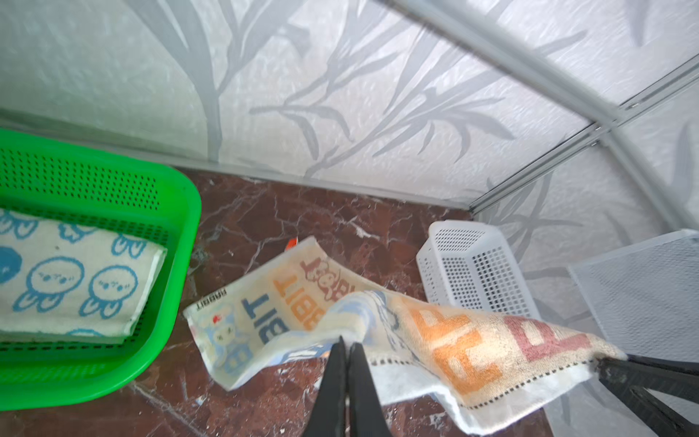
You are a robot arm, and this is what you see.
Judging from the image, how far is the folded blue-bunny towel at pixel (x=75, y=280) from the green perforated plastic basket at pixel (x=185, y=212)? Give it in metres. About 0.141 metres apart.
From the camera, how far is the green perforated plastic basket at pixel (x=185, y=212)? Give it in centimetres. It's 36.9 centimetres away.
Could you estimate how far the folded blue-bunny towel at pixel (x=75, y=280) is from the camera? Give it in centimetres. The depth is 30.9 centimetres.
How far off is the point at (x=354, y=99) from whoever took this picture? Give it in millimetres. Around 456 millimetres.
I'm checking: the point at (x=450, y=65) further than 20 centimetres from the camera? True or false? True
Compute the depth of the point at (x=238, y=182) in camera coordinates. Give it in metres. Roughly 0.506 metres from the viewpoint.
